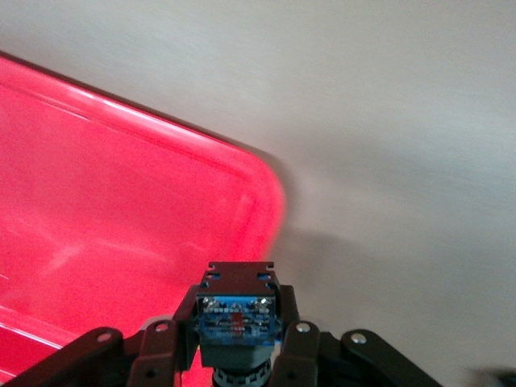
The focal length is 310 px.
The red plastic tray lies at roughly 24.5 cm from the camera.
